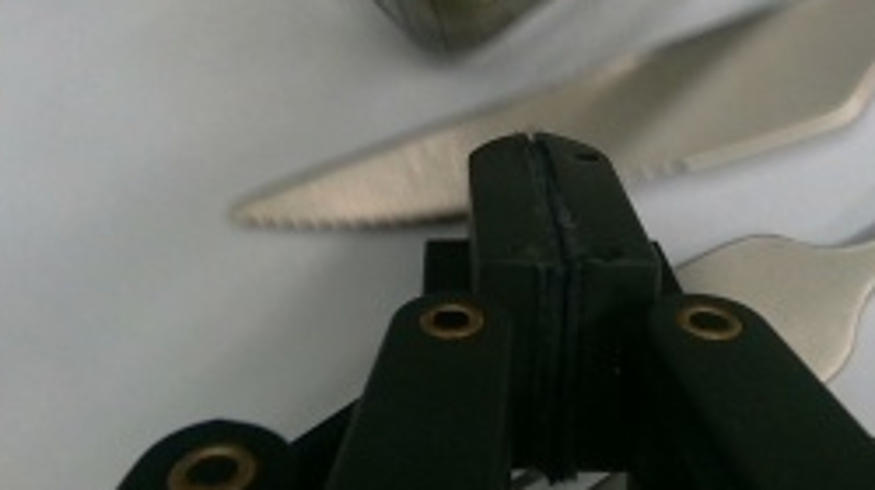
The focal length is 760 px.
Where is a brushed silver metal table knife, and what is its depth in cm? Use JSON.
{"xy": [757, 85], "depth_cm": 12.0}
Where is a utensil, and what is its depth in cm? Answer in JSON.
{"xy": [803, 281], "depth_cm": 10.9}
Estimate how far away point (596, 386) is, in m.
0.078
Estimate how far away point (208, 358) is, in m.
0.123
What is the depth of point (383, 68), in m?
0.134
